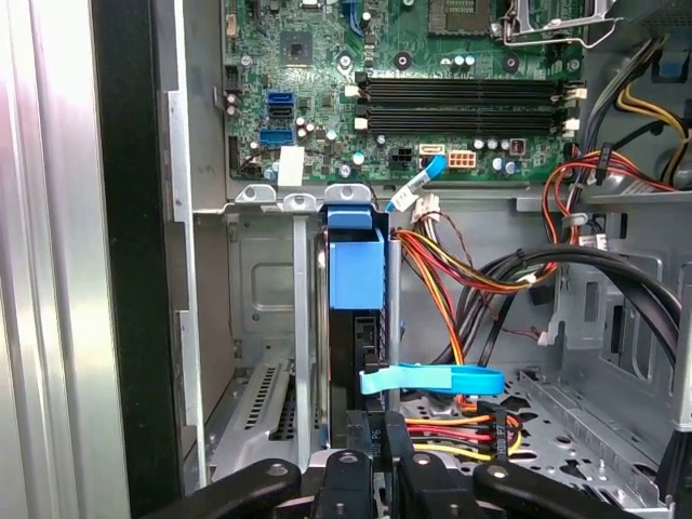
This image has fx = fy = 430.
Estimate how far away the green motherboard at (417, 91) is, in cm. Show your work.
True size ≈ 21.0 cm
Endpoints: (225, 91), (536, 91)
Size in pixels = 536 - 225 = 311 px
Depth = focal length × true size / size in pixels = 430 × 21.0 / 311 = 29.0 cm
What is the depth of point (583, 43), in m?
0.275
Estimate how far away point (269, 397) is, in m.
0.258
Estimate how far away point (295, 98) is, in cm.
29.0
